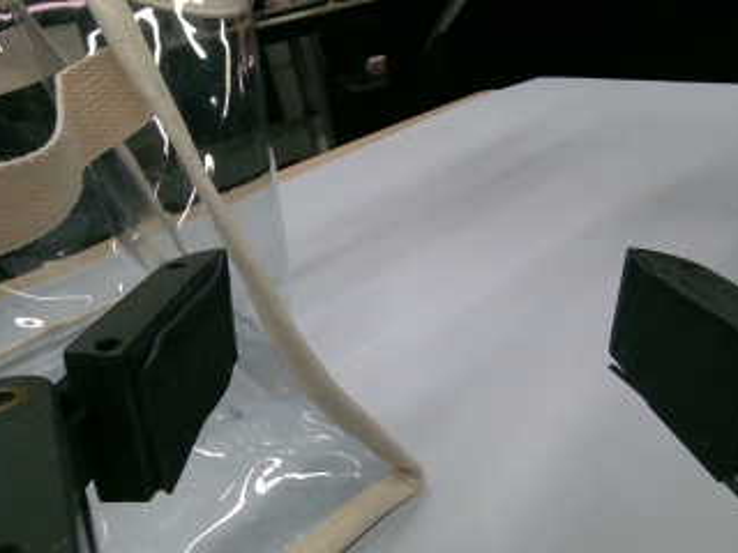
Operator: Relative to the camera, is the surface at (559, 120) nearer than the surface at (584, 422)? (yes/no)
Robot: no
Operator: Does the surface at (409, 349) fall at a range of less than 6 in from the camera? (yes/no)
Robot: no
Operator: Is the surface at (720, 116) less than 10 in away from where the picture was taken? (yes/no)
Robot: no
